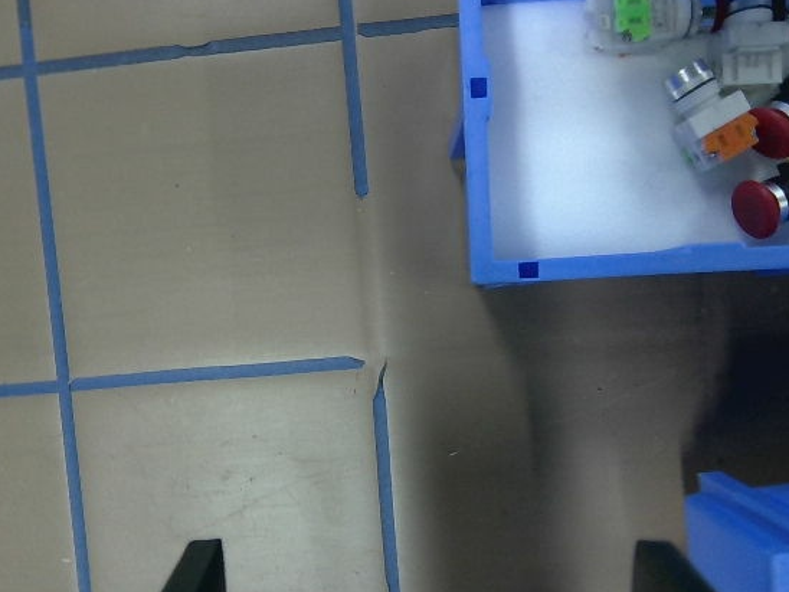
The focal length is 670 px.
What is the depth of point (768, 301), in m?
0.473
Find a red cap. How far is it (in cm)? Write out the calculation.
Position in the image: (756, 212)
Endpoints: (735, 189), (776, 229)
Size in the image = √((776 - 735)² + (229 - 189)²) = 57 px
True size ≈ 3.7 cm
Depth = focal length · true size / size in the image = 670 · 3.7 / 57 = 43.5 cm
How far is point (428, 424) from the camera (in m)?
0.494
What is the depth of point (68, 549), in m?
0.518
